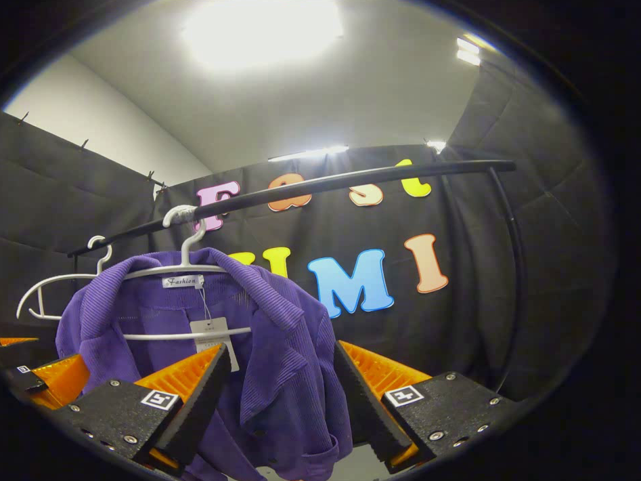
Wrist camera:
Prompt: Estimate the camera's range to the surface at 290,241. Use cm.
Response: Approximately 100.4 centimeters.

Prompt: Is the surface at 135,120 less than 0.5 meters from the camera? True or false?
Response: False.

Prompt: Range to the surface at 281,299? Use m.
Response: It's 0.250 meters away.

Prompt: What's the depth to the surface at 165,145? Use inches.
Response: Estimated at 62.9 inches.

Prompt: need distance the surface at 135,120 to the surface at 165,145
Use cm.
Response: Looks like 49.8 centimeters.

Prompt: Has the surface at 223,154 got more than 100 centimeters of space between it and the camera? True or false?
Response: True.

